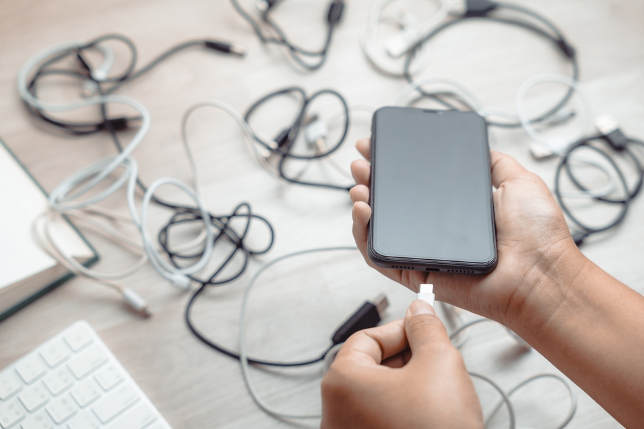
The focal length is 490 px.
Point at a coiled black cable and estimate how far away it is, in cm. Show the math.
Position in the image: (108, 80)
Endpoints: (27, 107), (237, 45)
Size in the image = sqrt((237 - 27)^2 + (107 - 45)^2) = 219 px
Real size: about 21.8 cm
Distance = focal length * real size / size in the image = 490 * 21.8 / 219 = 48.8 cm
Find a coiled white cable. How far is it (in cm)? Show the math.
Position in the image: (105, 168)
Endpoints: (36, 54), (183, 288)
Size in the image = sqrt((183 - 36)^2 + (288 - 54)^2) = 276 px
Real size: about 25.0 cm
Distance = focal length * real size / size in the image = 490 * 25.0 / 276 = 44.4 cm
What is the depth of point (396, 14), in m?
0.51
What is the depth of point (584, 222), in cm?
44.4
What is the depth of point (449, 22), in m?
0.50
